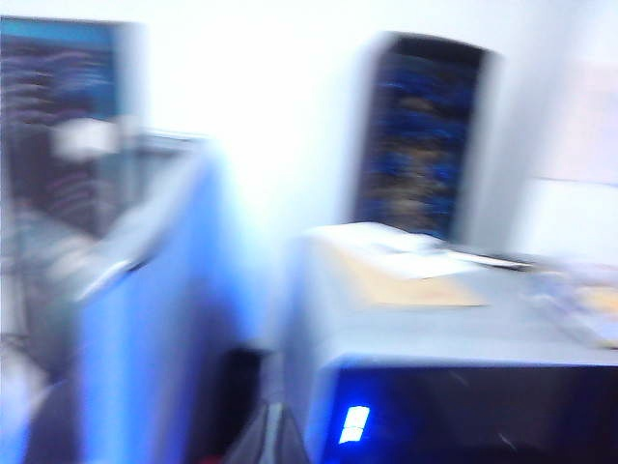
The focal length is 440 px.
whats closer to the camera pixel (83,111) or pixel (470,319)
pixel (470,319)
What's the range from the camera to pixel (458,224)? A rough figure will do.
88 centimetres
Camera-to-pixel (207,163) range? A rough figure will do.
84 centimetres
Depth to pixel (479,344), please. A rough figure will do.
43 centimetres
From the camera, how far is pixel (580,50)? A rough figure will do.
75 centimetres
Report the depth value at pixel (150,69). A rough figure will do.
82 centimetres
